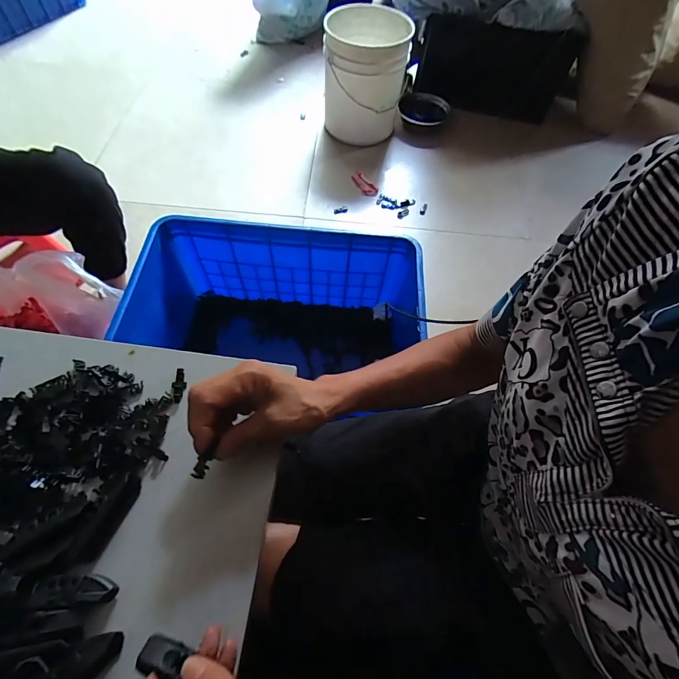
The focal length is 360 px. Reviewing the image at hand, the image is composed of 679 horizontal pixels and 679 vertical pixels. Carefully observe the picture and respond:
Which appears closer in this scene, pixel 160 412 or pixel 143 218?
pixel 160 412

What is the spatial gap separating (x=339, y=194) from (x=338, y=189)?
0.022 meters

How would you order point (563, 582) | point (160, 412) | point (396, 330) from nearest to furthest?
1. point (563, 582)
2. point (160, 412)
3. point (396, 330)

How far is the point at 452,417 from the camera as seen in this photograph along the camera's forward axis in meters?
0.464

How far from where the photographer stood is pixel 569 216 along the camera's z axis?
4.230 ft

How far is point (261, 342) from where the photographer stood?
977mm

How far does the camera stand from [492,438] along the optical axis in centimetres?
38.1

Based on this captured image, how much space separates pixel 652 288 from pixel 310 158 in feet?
4.995

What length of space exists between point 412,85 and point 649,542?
189.7 centimetres

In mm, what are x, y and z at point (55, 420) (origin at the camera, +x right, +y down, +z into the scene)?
(-270, 77, 342)

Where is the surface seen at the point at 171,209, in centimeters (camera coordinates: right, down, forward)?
(-63.9, -49.2, 136.1)

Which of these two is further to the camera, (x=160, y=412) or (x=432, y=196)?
(x=432, y=196)

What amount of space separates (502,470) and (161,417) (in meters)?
0.333

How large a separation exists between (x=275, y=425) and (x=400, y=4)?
59.80 inches

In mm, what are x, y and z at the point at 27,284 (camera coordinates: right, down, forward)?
(-625, -109, 719)

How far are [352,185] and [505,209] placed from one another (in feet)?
1.905

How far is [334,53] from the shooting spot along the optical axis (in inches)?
47.65

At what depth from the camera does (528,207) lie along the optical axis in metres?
1.309

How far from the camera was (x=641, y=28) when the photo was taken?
1207 millimetres

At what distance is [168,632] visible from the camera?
272 mm

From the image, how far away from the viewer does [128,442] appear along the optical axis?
0.333 metres

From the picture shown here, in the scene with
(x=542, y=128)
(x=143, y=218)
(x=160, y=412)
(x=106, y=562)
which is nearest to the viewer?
(x=106, y=562)

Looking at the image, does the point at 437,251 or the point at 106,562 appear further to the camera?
the point at 437,251
